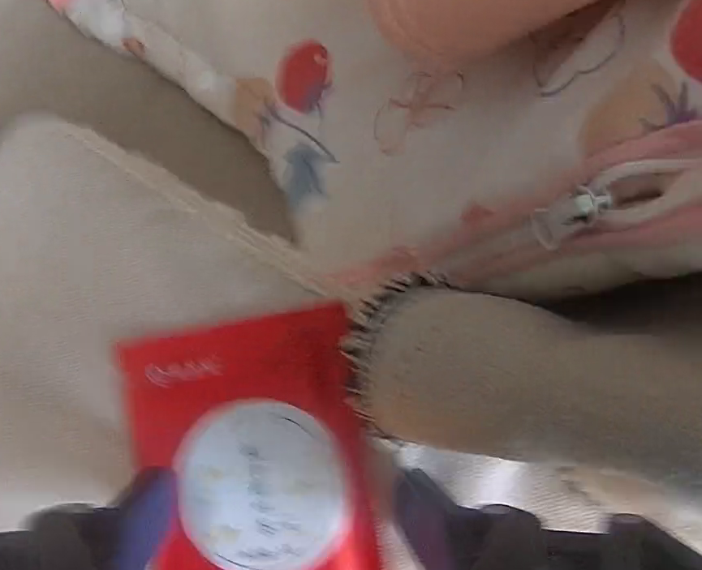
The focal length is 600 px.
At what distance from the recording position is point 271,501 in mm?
172

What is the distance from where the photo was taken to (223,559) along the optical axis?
168 millimetres

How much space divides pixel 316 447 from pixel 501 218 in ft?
0.287

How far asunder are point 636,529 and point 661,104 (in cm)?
7.4

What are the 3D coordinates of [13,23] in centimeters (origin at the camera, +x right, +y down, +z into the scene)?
(-21.0, -17.5, 32.0)

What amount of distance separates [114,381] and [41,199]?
3.11 inches

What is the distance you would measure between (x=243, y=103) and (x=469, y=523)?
226 millimetres

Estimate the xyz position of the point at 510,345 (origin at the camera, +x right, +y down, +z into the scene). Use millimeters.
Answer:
(31, 11, 112)

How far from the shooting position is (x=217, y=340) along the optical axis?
18.7 cm

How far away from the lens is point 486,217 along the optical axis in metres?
0.144

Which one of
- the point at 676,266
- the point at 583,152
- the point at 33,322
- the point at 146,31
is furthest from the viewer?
the point at 146,31

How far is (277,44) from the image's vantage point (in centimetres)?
24.8

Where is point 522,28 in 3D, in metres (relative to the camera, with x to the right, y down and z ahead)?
(0.045, -0.066, 0.141)

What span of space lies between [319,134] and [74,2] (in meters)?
0.195

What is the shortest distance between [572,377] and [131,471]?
0.469ft

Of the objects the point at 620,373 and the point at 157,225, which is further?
the point at 157,225

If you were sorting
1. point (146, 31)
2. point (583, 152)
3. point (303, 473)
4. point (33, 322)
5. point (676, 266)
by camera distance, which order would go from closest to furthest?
point (676, 266)
point (583, 152)
point (303, 473)
point (33, 322)
point (146, 31)

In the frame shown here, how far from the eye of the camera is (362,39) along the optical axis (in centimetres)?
22.8

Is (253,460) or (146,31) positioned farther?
(146,31)

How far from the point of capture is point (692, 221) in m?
0.084

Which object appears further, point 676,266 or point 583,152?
point 583,152

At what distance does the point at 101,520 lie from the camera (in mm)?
87

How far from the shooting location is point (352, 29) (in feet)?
0.751
